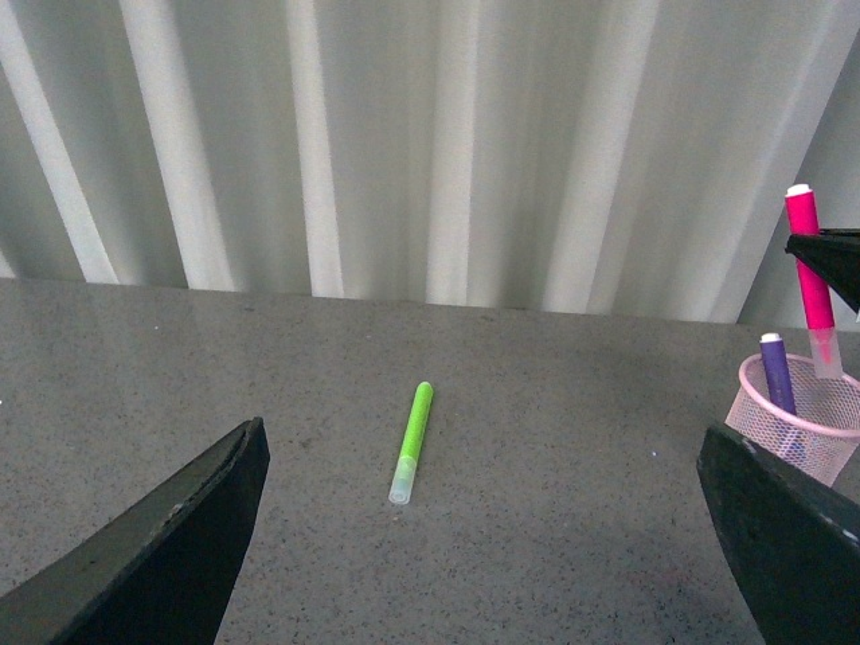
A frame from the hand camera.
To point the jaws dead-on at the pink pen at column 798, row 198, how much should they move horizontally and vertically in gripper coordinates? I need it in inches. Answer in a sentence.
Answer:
It's 8.4 inches to the right and 0.8 inches down in the gripper's frame.
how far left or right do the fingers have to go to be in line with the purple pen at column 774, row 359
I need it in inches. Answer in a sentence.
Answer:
The left-right offset of the purple pen at column 774, row 359 with respect to the end effector is 9.9 inches to the right.
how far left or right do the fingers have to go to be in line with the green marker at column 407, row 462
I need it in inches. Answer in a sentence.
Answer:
The left-right offset of the green marker at column 407, row 462 with respect to the end effector is 1.0 inches to the left.
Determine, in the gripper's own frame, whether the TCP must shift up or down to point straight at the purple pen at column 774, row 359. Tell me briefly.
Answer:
Move the gripper down.
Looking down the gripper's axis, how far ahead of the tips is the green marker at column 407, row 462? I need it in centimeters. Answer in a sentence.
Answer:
In the pointing direction, the distance still to close between the jaws and the green marker at column 407, row 462 is 23.6 centimeters.
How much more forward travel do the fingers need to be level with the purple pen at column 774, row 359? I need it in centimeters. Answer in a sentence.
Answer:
Moving straight along its axis, the tool tip reaches the level of the purple pen at column 774, row 359 after 25.7 centimeters.
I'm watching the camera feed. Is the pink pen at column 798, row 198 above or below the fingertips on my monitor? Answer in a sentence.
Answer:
The pink pen at column 798, row 198 appears above the fingertips in the picture.
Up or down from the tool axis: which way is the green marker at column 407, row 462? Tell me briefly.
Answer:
You'd move down.
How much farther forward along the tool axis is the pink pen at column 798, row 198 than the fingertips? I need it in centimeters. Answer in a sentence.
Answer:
For the fingertips to be even with the pink pen at column 798, row 198, the arm must advance 23.8 centimeters.
